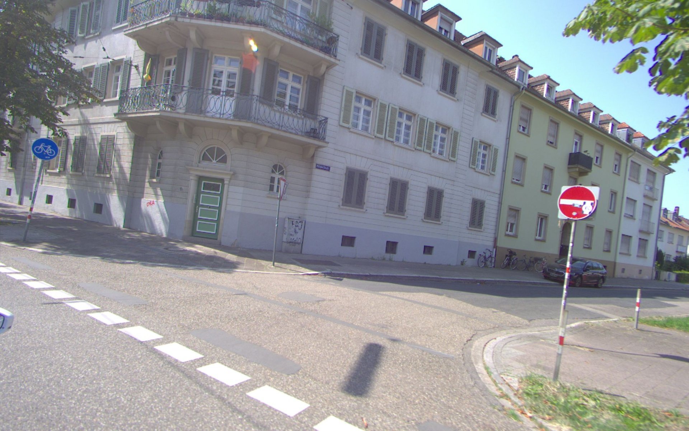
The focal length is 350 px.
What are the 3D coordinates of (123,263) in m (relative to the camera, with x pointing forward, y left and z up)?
(8.96, 5.63, -0.92)

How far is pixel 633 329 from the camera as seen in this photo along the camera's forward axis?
8.20m

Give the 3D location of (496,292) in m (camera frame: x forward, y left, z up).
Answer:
(11.99, -5.10, -2.18)

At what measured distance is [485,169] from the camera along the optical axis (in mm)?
21583

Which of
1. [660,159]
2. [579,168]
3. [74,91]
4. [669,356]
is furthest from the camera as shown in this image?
[579,168]

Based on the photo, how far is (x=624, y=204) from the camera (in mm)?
31789

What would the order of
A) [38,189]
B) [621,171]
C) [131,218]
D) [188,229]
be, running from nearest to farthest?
1. [188,229]
2. [131,218]
3. [38,189]
4. [621,171]

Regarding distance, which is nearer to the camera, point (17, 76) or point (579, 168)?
point (17, 76)

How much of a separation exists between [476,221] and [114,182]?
18757mm

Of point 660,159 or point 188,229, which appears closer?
point 660,159

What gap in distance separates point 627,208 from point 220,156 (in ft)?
118

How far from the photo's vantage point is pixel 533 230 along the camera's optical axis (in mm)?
24431

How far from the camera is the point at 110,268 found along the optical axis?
8.01 meters

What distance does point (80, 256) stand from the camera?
9086mm

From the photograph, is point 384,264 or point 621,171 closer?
point 384,264

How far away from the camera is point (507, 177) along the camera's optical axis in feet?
73.8

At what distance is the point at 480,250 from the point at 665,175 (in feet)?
95.8

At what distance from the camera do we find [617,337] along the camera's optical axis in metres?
7.43

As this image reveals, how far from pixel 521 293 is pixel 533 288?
2.97m

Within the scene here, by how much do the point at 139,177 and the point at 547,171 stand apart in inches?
989

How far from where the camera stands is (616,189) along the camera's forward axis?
3066cm

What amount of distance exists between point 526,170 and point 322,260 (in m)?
16.9

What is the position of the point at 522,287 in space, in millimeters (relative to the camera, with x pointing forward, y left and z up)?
(15413, -7680, -2594)
